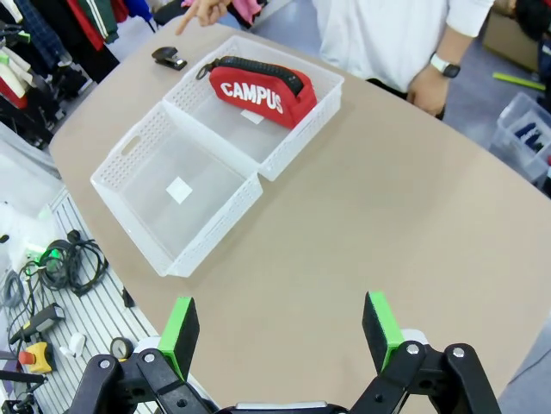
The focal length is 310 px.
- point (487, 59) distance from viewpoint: 156.7 cm
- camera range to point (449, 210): 43.5 cm
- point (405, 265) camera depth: 42.5 cm
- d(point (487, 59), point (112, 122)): 217.6 cm
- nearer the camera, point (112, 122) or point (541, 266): Point (541, 266)
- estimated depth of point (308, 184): 50.9 cm
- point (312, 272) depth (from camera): 45.5 cm
